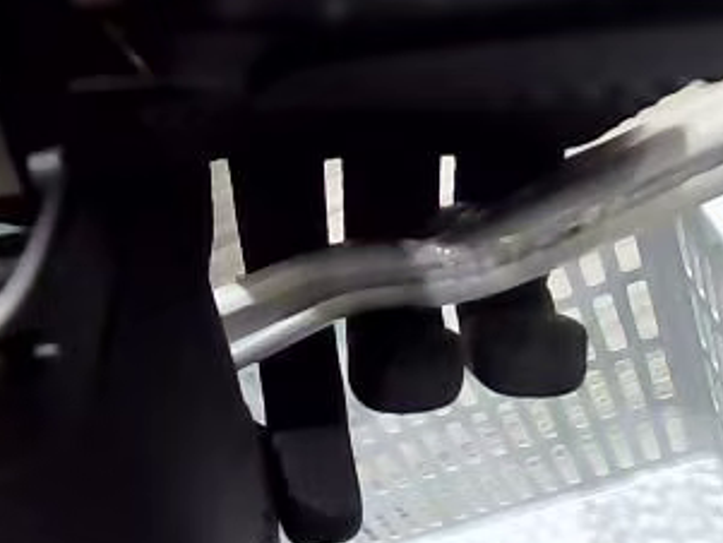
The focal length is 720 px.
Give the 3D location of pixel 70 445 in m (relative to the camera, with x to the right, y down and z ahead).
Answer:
(-0.025, 0.015, 0.059)

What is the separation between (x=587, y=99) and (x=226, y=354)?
0.144 ft

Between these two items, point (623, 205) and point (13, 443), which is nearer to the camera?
point (13, 443)

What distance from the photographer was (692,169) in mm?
83

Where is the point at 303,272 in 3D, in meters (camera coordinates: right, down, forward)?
(-0.007, 0.000, 0.090)

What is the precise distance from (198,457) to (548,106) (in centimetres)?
4.9

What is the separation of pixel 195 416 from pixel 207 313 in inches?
0.43

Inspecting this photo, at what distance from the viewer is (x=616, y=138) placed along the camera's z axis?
0.083 m

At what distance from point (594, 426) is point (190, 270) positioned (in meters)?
0.302

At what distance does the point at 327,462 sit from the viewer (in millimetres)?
115

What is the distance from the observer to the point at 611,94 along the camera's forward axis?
6.4cm

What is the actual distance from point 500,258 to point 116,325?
1.82 inches

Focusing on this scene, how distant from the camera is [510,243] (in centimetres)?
8.6

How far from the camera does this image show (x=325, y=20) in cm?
5.4

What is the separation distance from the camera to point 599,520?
347 mm

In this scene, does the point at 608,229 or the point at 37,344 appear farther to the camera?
the point at 608,229

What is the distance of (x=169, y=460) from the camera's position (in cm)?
7.0

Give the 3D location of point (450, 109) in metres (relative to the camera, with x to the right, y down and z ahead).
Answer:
(0.007, -0.014, 0.064)

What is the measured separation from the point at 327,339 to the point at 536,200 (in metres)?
0.039

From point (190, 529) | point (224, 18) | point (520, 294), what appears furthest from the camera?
point (520, 294)

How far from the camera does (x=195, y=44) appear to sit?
55mm

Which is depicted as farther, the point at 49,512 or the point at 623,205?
the point at 623,205

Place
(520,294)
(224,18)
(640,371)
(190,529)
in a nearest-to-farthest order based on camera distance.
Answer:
(224,18) < (190,529) < (520,294) < (640,371)
